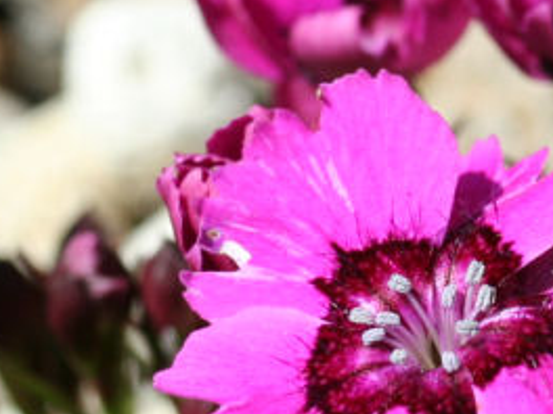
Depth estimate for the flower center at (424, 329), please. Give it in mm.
It's about 122 millimetres away.
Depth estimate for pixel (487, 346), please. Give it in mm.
It's about 118 millimetres away.
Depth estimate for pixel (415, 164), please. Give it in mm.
It's about 121 millimetres away.
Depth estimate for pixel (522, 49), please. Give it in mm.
It's about 144 millimetres away.
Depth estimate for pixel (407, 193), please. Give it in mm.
It's about 122 millimetres away.
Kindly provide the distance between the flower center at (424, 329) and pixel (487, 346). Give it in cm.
That's roughly 0.5 centimetres.
